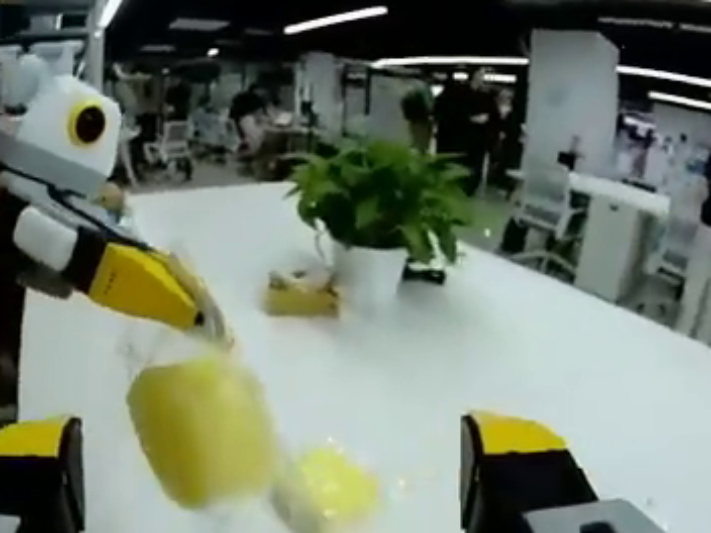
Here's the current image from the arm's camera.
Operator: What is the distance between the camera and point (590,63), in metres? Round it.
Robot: Approximately 4.59 metres.
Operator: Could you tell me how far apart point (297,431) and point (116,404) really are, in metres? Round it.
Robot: Close to 0.24 metres.
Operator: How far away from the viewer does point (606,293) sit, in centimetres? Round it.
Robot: I'd say 282 centimetres.
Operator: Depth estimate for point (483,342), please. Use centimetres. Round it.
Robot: Somewhere near 75 centimetres.
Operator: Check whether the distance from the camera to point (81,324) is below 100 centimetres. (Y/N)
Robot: Y
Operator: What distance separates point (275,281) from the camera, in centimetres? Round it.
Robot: 78 centimetres, roughly.
